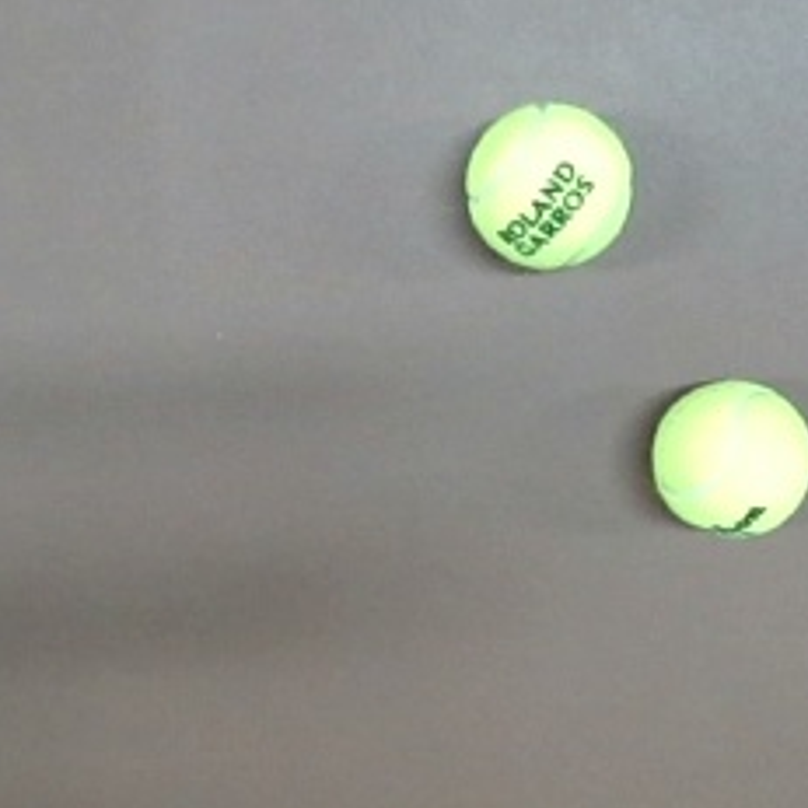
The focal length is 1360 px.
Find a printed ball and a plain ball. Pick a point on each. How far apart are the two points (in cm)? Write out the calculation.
Printed ball: at (554, 190), depth ≈ 54.1 cm
Plain ball: at (729, 452), depth ≈ 56.5 cm
Difference in the image plane ≈ 12.9 cm
Depth difference = 56.5 - 54.1 = 2.4 cm
Distance = √(difference in the image plane² + depth difference²) = √(12.9² + 2.4²) = 13.1 cm
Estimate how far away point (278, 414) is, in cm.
61.7
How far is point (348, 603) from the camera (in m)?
0.633
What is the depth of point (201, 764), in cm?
64.6
